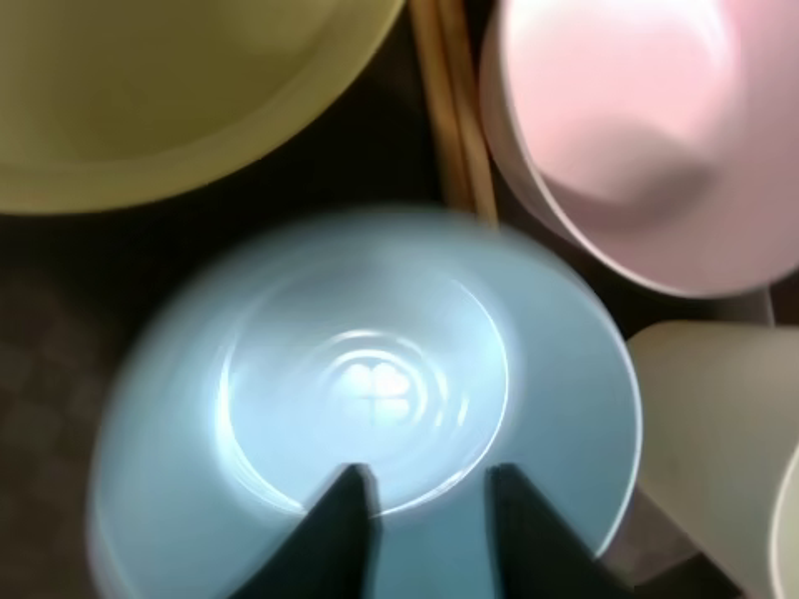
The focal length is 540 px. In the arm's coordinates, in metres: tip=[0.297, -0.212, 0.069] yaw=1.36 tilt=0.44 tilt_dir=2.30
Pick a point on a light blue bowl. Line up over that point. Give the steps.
Light blue bowl: at (393, 341)
Spot straight below the gripper: (364, 398)
Error right in the image ≈ 0.008 m
Error up in the image ≈ 0.017 m
Image right, in the arm's axes = (cos(yaw), sin(yaw)) = (cos(1.36), sin(1.36)) = (0.209, 0.978)
Image up, in the arm's axes = (-sin(yaw), cos(yaw)) = (-0.978, 0.209)
Move = error right · image right + error up · image up = 0.008 · (0.209, 0.978) + 0.017 · (-0.978, 0.209) = (-0.015, 0.011) m
New position = tip + move = (0.297, -0.212) + (-0.015, 0.011) = (0.282, -0.201) m
Distance to move = √((-0.015)² + 0.011²) = 0.019 m
Already lined up (within 0.02 m)? 0.019 < 0.02, so yes
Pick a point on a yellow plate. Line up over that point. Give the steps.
Yellow plate: at (79, 105)
Spot straight below the gripper: (364, 398)
Error right in the image ≈ -0.072 m
Error up in the image ≈ 0.079 m
Image right, in the arm's axes = (cos(yaw), sin(yaw)) = (cos(1.36), sin(1.36)) = (0.209, 0.978)
Image up, in the arm's axes = (-sin(yaw), cos(yaw)) = (-0.978, 0.209)
Move = error right · image right + error up · image up = -0.072 · (0.209, 0.978) + 0.079 · (-0.978, 0.209) = (-0.092, -0.054) m
New position = tip + move = (0.297, -0.212) + (-0.092, -0.054) = (0.205, -0.266) m
Distance to move = √((-0.092)² + (-0.054)²) = 0.107 m
Already lined up (within 0.02 m)? 0.107 ≥ 0.02, so no
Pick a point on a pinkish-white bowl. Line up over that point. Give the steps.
Pinkish-white bowl: at (693, 117)
Spot straight below the gripper: (364, 398)
Error right in the image ≈ 0.111 m
Error up in the image ≈ 0.087 m
Image right, in the arm's axes = (cos(yaw), sin(yaw)) = (cos(1.36), sin(1.36)) = (0.209, 0.978)
Image up, in the arm's axes = (-sin(yaw), cos(yaw)) = (-0.978, 0.209)
Move = error right · image right + error up · image up = 0.111 · (0.209, 0.978) + 0.087 · (-0.978, 0.209) = (-0.062, 0.127) m
New position = tip + move = (0.297, -0.212) + (-0.062, 0.127) = (0.235, -0.085) m
Distance to move = √((-0.062)² + 0.127²) = 0.141 m
Already lined up (within 0.02 m)? 0.141 ≥ 0.02, so no
